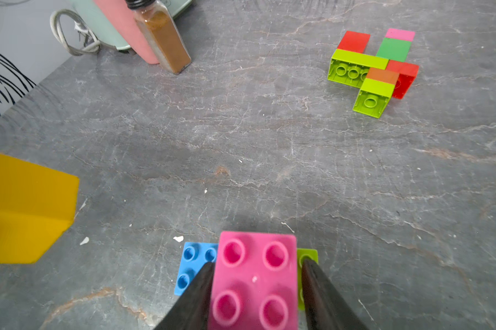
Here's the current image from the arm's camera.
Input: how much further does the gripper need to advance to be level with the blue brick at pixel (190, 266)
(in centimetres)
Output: 2.1 centimetres
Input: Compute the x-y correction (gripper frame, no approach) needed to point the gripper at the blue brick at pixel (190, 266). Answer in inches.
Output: 1.9 inches to the left / 1.0 inches down
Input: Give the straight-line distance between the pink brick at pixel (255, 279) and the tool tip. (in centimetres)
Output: 2.9 centimetres
